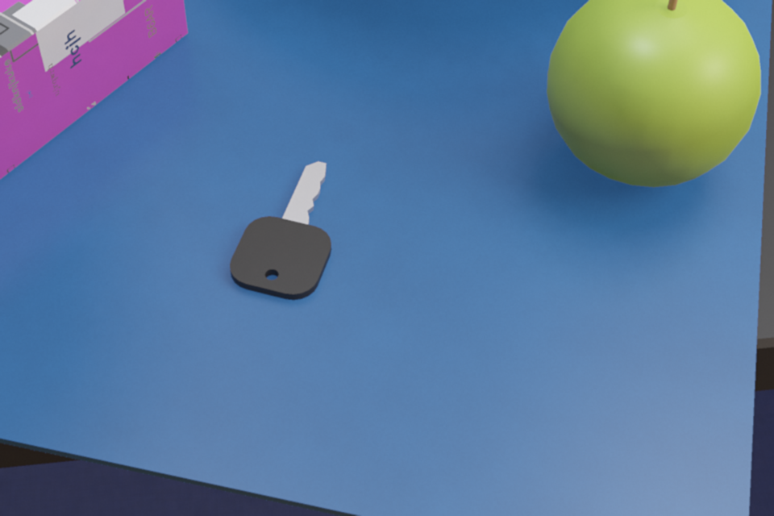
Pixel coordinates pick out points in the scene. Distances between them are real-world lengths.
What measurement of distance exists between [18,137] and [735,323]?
221mm

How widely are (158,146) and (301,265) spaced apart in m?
0.069

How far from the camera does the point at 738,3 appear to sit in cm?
44.7

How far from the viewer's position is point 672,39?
34.9 centimetres

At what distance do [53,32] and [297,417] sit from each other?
13.9cm

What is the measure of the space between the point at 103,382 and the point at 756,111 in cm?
22.8

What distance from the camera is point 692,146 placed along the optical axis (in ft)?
1.164

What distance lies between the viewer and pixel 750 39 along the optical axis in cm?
36.2

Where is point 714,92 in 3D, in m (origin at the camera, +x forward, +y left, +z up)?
(0.349, -0.092, 0.046)

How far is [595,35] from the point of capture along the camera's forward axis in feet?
1.170

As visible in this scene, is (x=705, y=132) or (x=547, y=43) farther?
(x=547, y=43)

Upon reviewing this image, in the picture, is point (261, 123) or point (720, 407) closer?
point (720, 407)

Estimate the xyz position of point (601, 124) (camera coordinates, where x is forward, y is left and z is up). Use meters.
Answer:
(0.357, -0.061, 0.038)

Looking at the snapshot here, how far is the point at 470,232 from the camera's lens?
37.7cm

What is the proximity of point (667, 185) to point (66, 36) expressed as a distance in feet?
0.613

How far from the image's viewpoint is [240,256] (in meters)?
0.365

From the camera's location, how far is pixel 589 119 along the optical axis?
1.177 ft

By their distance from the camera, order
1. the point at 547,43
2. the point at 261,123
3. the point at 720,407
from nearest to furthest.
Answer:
the point at 720,407, the point at 261,123, the point at 547,43

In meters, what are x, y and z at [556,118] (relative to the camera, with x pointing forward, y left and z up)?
(0.374, -0.051, 0.042)

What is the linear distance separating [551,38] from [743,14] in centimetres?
7.1

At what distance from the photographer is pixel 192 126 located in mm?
402

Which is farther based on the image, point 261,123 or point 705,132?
point 261,123

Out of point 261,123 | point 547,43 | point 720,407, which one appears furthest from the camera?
point 547,43
